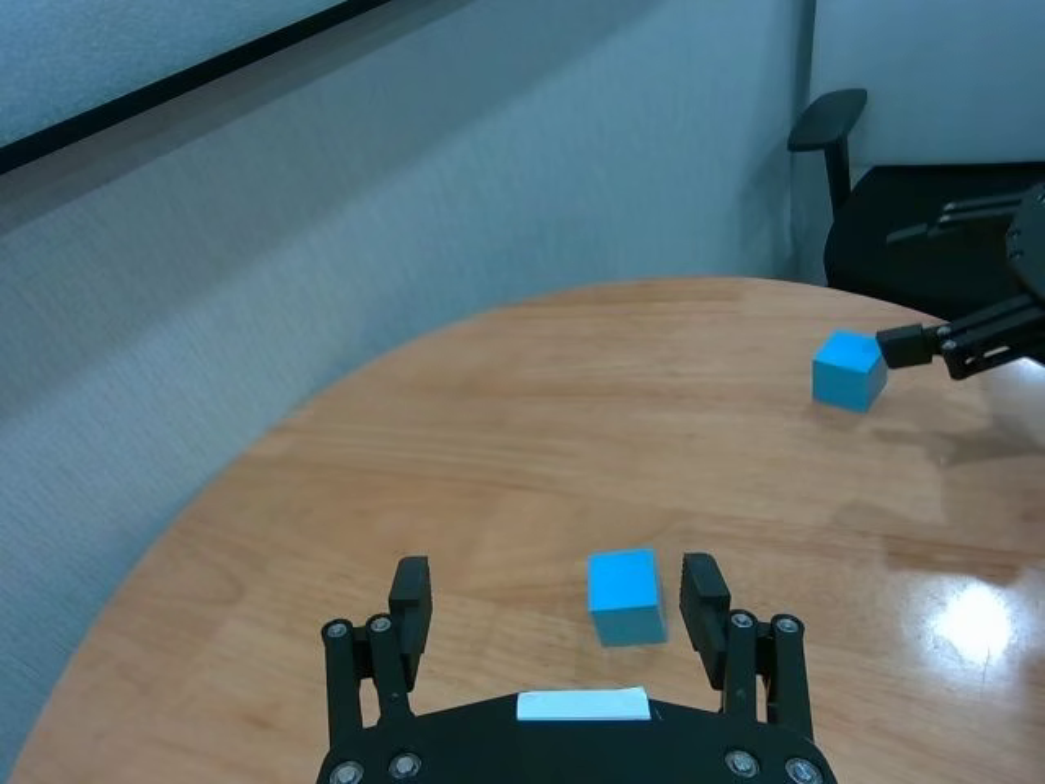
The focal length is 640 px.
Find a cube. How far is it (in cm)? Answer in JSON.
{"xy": [626, 608], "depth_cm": 27.5}
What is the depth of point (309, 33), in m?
0.46
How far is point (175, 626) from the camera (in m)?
0.38
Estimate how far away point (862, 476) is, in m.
0.33
